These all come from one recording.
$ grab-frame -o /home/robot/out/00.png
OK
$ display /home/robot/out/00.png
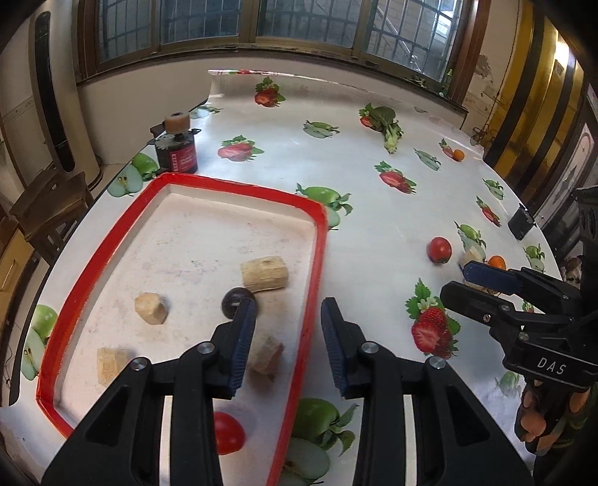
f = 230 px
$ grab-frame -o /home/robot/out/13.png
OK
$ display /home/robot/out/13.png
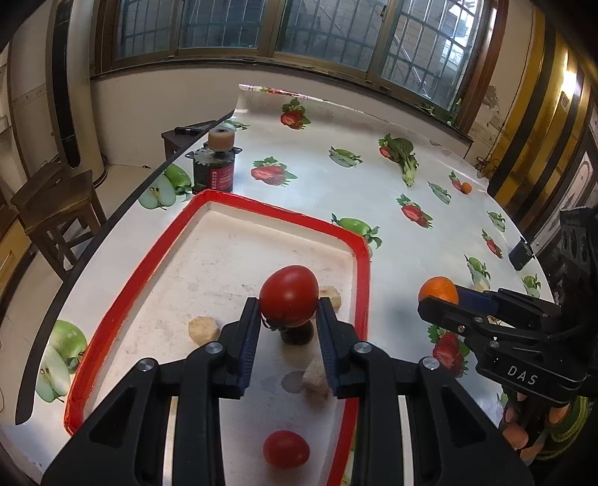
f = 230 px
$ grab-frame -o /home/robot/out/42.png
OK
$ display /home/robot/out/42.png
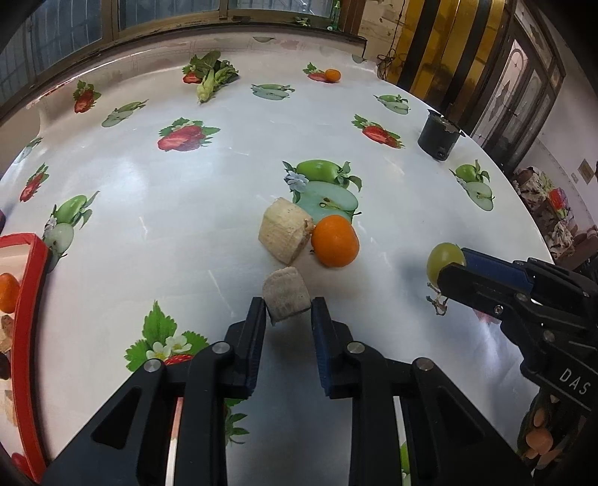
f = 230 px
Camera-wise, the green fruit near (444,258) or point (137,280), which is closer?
The green fruit near (444,258).
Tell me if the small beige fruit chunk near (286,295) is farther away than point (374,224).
No.
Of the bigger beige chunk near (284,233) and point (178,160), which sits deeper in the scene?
Point (178,160).
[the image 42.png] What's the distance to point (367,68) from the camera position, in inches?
18.2 in.
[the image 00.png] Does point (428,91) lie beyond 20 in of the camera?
Yes.
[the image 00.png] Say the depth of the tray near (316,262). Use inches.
8.0 in.
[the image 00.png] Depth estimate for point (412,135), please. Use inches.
20.0 in.
